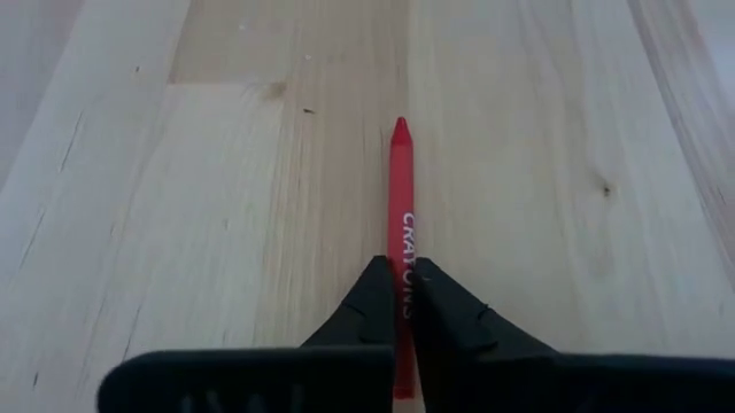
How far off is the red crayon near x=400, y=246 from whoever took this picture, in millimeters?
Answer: It's about 101 mm away.
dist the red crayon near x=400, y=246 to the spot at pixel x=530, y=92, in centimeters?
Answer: Around 7.0 cm.
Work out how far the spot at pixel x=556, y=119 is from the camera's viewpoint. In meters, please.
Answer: The camera is 0.119 m from the spot at pixel x=556, y=119.
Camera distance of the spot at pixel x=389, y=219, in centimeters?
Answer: I'd say 10.5 cm.
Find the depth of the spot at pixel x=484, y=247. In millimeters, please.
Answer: 105 mm, roughly.
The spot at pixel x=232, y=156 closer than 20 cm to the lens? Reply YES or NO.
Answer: YES
